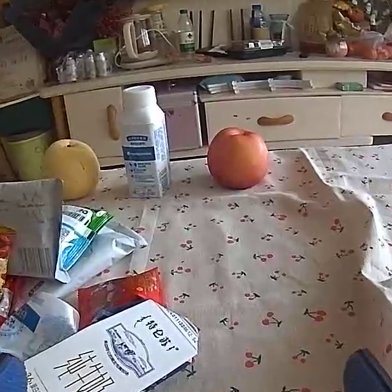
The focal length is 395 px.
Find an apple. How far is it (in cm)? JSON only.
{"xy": [238, 157], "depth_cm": 45.6}
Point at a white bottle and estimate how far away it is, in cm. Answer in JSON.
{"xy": [144, 149], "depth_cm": 45.2}
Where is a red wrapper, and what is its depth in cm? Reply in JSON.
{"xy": [122, 293], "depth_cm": 30.3}
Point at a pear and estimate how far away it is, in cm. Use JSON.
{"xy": [71, 168], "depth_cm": 47.7}
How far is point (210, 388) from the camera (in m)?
0.249
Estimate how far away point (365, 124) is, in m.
1.457
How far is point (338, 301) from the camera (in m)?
0.301
